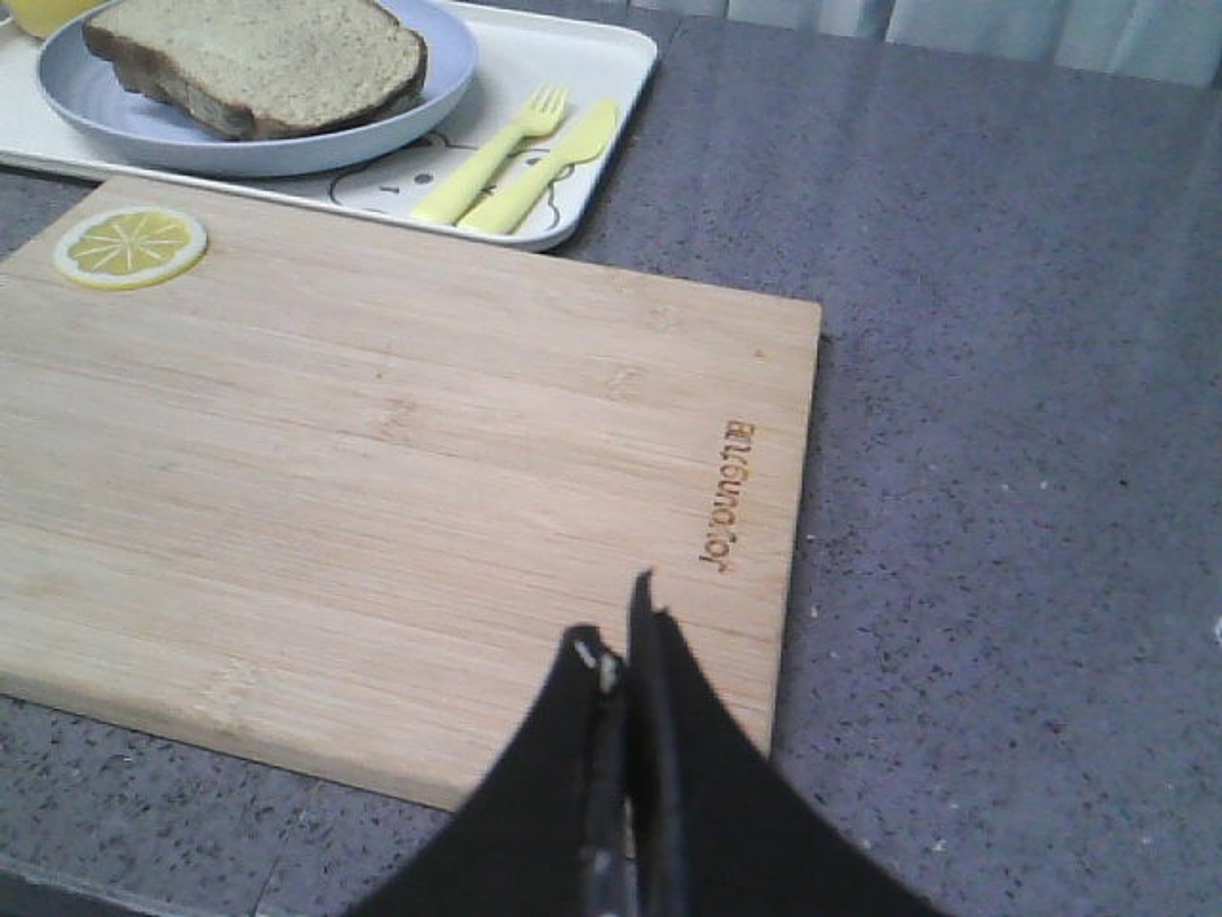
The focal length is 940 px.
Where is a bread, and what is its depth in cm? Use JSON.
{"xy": [256, 67], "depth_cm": 45.7}
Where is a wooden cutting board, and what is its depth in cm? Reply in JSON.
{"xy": [325, 476], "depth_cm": 31.4}
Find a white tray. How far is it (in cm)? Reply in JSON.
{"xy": [527, 48], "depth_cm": 61.3}
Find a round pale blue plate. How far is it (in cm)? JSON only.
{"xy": [83, 96], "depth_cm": 50.1}
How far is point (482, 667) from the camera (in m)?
0.266
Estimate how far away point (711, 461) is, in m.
0.329
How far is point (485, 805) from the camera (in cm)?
7.6
